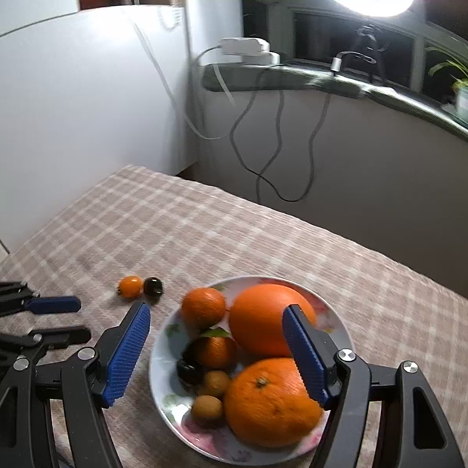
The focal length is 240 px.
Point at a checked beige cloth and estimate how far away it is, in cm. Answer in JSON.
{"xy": [187, 234], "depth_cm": 33.7}
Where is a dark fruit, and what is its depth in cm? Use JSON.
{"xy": [153, 286], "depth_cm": 25.5}
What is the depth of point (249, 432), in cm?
12.0
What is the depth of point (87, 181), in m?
0.465
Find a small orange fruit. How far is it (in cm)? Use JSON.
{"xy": [202, 307], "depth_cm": 18.7}
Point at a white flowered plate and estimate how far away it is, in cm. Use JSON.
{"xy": [217, 444], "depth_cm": 13.3}
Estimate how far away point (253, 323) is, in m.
0.177
